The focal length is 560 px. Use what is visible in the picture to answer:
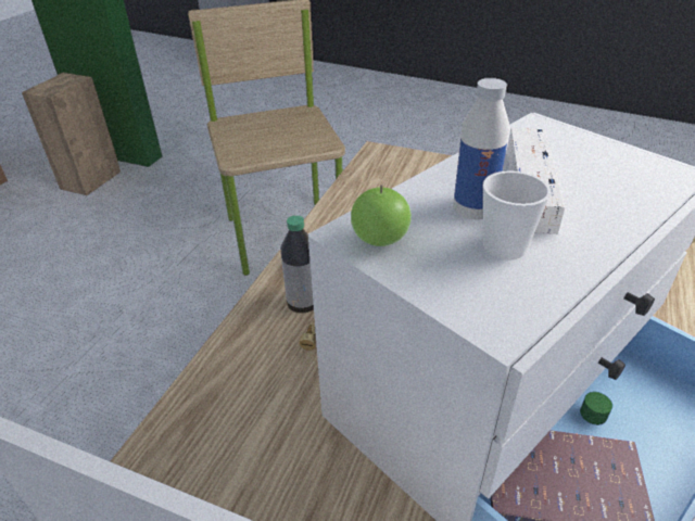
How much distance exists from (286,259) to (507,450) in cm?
51.8

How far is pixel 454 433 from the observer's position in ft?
2.02

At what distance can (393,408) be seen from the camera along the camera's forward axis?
2.273 ft

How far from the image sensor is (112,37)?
7.834 ft

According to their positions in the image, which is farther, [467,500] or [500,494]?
[500,494]

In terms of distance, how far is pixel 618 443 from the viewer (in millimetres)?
799

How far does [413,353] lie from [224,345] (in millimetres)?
491

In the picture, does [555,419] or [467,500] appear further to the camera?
[555,419]

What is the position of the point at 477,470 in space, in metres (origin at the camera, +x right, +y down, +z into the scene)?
(0.142, 0.231, 0.614)

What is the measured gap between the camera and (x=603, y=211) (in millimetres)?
688

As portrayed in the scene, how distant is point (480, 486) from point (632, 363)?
44.5cm

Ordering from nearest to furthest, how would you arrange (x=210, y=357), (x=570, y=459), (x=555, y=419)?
(x=555, y=419), (x=570, y=459), (x=210, y=357)

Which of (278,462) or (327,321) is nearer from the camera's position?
(327,321)

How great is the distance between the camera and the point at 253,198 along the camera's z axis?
2.55 m

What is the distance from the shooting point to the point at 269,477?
0.80 meters

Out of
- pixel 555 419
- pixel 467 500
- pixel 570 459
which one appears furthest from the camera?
pixel 570 459

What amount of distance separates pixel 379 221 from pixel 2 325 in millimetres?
1838

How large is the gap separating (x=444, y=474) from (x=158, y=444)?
0.44 metres

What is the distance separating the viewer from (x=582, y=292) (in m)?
0.57

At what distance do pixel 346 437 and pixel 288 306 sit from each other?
30.7cm

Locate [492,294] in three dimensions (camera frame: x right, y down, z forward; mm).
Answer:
(149, 35, 574)

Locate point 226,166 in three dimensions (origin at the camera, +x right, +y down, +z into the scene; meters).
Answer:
(-0.399, -0.310, 1.845)

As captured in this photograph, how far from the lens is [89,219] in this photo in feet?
7.99
